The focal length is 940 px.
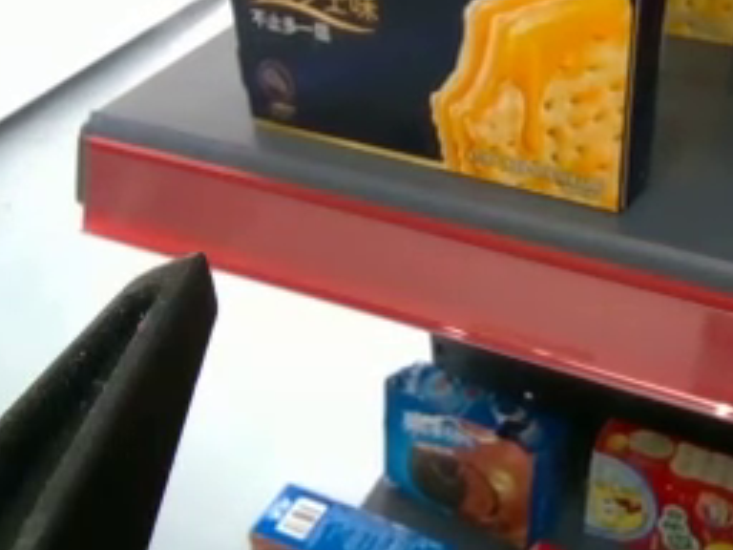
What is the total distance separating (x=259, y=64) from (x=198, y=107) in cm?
4.1

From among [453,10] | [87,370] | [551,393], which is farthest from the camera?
[551,393]

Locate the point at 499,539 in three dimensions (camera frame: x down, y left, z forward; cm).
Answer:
(18.3, -9.3, 62.8)

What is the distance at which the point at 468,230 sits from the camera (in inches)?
11.75

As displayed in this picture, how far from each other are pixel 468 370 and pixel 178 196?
364mm

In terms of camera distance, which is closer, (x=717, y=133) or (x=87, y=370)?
(x=87, y=370)

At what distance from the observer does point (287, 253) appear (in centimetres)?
33.9

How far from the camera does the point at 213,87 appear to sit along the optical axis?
0.376m

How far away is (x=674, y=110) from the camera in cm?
33.7

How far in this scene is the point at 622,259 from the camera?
0.918 ft

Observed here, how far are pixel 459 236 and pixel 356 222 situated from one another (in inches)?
1.43

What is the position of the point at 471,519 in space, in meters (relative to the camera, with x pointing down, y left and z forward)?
(0.174, -0.076, 0.650)

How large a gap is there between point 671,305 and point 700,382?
0.090 ft

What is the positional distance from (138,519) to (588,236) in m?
0.204

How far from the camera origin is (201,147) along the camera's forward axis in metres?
0.341

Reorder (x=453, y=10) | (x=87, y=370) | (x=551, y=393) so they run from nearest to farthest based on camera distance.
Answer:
(x=87, y=370) < (x=453, y=10) < (x=551, y=393)

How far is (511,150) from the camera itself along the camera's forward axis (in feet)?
0.978

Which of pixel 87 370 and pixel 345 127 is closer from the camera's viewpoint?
pixel 87 370

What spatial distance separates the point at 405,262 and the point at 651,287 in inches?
3.27

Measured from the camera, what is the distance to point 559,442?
2.024 ft

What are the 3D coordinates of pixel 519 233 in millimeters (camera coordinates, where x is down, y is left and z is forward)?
(-13, -49, 292)

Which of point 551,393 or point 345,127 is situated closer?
point 345,127

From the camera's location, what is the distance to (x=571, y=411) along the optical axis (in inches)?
25.02
